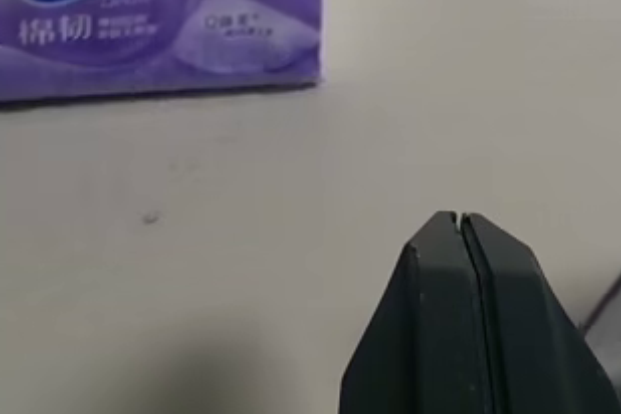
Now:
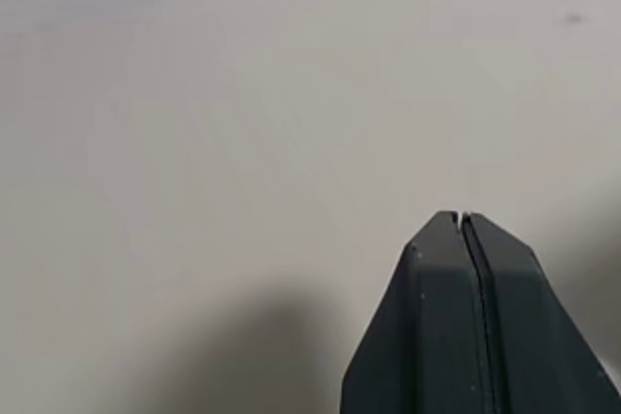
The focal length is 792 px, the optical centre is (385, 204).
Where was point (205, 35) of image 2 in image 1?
[363, 154]
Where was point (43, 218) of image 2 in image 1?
[215, 313]
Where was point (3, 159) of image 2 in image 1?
[185, 258]
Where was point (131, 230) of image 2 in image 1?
[290, 330]
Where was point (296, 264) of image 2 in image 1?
hidden
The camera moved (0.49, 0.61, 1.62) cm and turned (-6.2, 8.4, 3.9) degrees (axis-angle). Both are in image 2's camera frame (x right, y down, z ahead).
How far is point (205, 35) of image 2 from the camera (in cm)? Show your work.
Match in image 1: (363, 154)
Lens distortion: small
With the camera's turn undone = (363, 154) rotated by (6.2, -8.4, -3.9) degrees = (238, 71)
Parallax in y = 71 − 35 = 36 px
Pixels from centre = 71 − 204 = -133 px
Depth = (focal length × move down − pixels from centre × move ahead) / parallax = (792 × 0.61 − (-133) × 1.62) / 36 = (483.12 − (-215.46)) / 36 = 698.58 / 36 = 19.4 cm
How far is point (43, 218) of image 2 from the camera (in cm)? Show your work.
Match in image 1: (215, 313)
Lens distortion: small
With the camera's turn undone = (215, 313) rotated by (6.2, -8.4, -3.9) degrees = (96, 245)
Parallax in x = 96 − 43 = 53 px
Pixels from centre = 96 − 385 = -289 px
Depth = (focal length × move right − pixels from centre × move ahead) / parallax = (792 × 0.49 − (-289) × 1.62) / 53 = (388.08 − (-468.18)) / 53 = 856.26 / 53 = 16.2 cm
